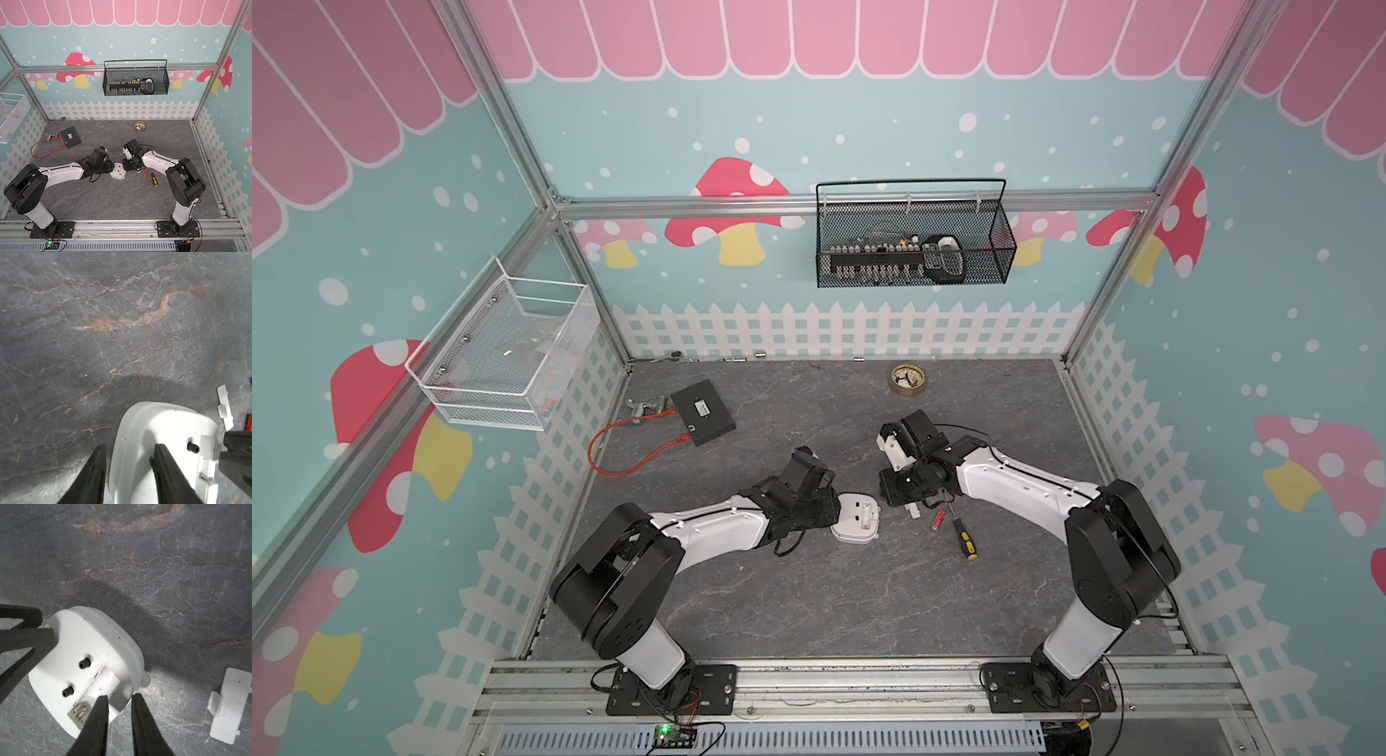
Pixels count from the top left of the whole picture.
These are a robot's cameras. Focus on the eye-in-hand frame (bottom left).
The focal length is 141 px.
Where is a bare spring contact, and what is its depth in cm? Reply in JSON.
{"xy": [80, 714], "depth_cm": 11.8}
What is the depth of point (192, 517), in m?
0.11
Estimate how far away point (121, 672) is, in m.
0.10
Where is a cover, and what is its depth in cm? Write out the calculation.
Pixel: (228, 702)
Edge pixels: (217, 739), (239, 669)
Size in the image = sqrt((239 - 217)^2 + (739 - 669)^2) = 73 px
Physical size: about 5.8 cm
Depth = focal length * physical size / size in the image = 141 * 5.8 / 73 = 11.2 cm
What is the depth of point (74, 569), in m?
0.15
